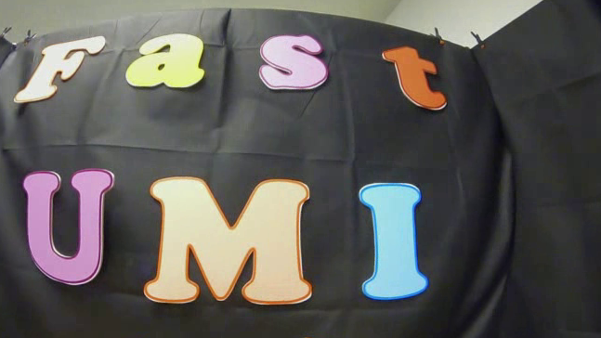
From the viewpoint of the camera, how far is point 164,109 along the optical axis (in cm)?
71.5

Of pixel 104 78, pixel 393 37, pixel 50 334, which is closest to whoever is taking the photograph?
pixel 50 334

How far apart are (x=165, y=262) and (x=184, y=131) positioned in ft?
1.204

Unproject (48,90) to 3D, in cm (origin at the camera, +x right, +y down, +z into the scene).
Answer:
(-76.5, -33.6, 67.0)

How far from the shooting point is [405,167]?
2.520ft

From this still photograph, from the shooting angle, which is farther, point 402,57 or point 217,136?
point 402,57

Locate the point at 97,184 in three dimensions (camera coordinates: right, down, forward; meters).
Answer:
(-0.450, 0.025, 0.552)

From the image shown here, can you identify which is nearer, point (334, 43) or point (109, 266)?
point (109, 266)

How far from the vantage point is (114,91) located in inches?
28.02

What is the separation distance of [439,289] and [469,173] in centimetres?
38.3

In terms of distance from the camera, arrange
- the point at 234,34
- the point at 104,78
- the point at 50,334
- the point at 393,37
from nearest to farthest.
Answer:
the point at 50,334 → the point at 104,78 → the point at 234,34 → the point at 393,37

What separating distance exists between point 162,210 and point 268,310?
350 mm

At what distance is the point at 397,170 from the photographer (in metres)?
0.762

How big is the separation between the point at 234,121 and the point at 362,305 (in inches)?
23.60

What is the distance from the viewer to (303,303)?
59.2cm

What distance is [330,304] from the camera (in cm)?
60.1

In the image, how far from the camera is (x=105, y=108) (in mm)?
682

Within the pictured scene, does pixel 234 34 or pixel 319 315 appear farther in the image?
pixel 234 34

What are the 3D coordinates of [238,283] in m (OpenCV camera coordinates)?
(-0.126, 0.278, 0.581)

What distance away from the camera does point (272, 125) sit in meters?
0.750

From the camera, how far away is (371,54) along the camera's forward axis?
0.913m

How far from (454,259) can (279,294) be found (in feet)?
1.580

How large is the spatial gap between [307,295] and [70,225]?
59.4 centimetres
